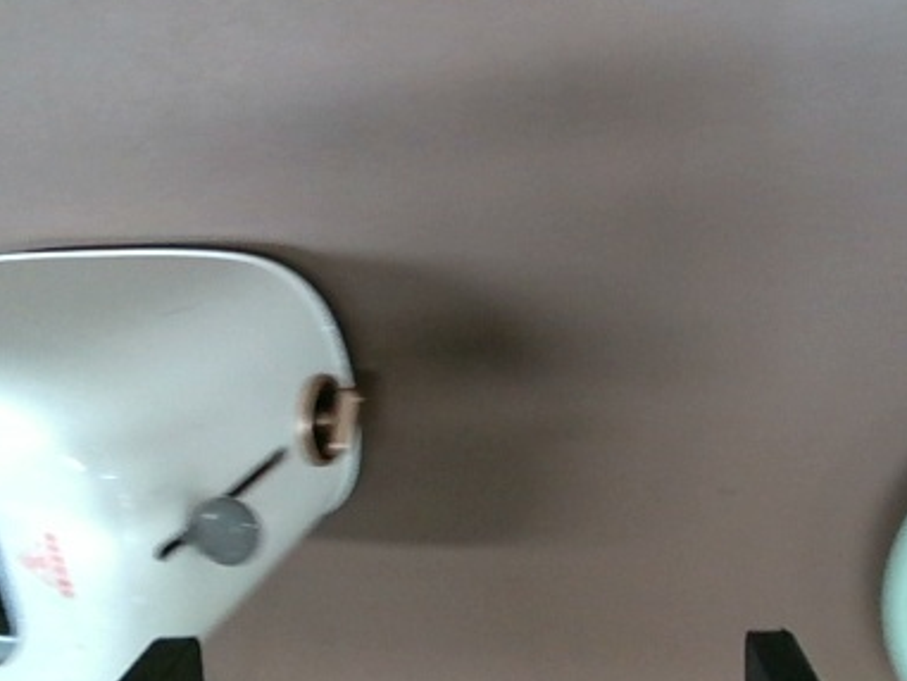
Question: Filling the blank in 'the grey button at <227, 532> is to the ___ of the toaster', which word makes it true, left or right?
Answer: Right.

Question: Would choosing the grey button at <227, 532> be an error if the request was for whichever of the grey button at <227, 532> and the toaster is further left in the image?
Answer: Yes.

